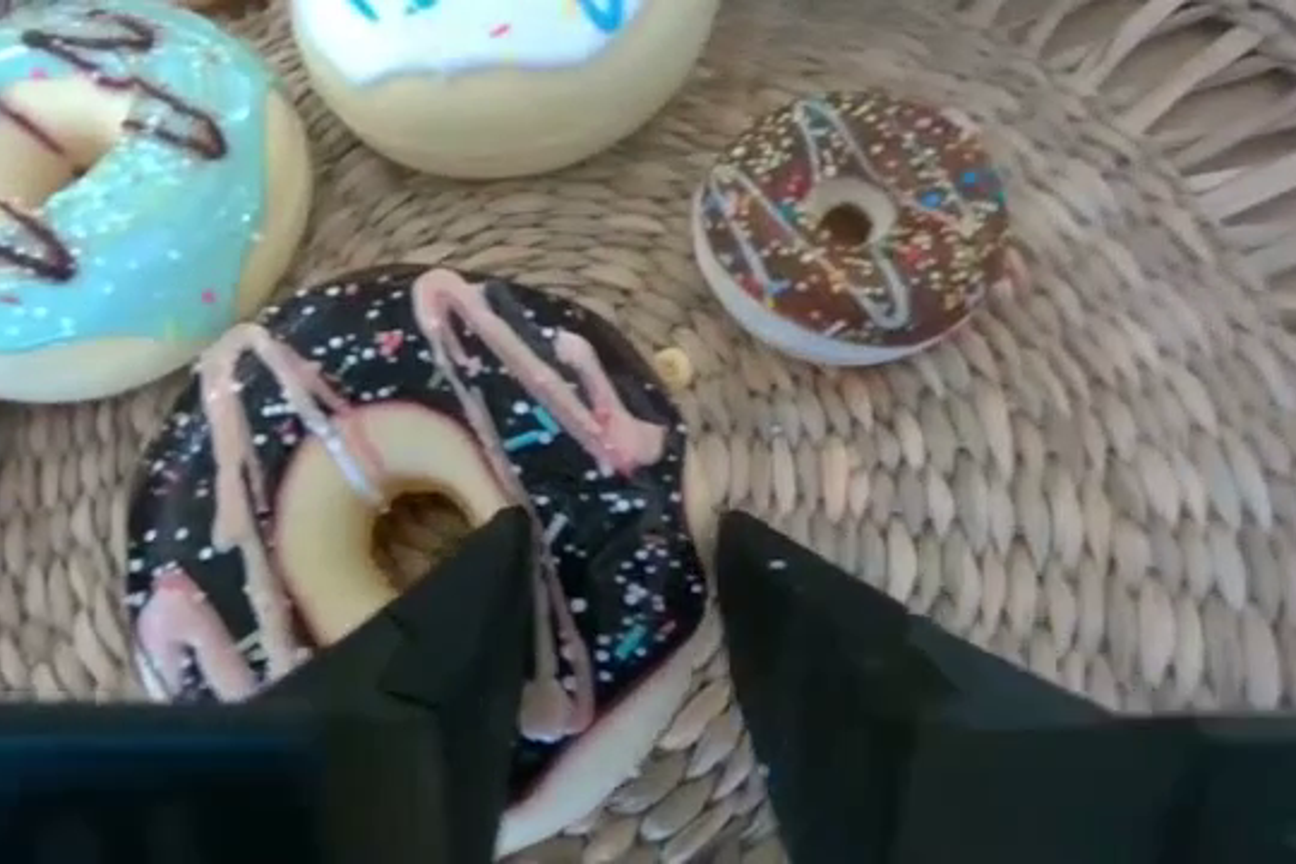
<question>I'd like to know the width of the chocolate-iced donut at (853,224). I need it in millimeters. Roughly is fine. Digits only.</question>
<answer>47</answer>
<question>What's the z-distance of the chocolate-iced donut at (853,224) from the camera in millimeters? Roughly is fine. Digits only.</question>
<answer>125</answer>
